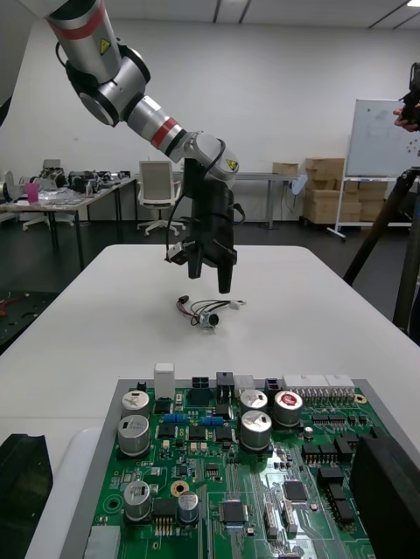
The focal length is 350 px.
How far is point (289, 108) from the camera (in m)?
4.611
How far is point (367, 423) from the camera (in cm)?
22.1
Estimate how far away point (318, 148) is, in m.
4.799
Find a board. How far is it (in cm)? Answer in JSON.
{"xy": [375, 142], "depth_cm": 405.6}
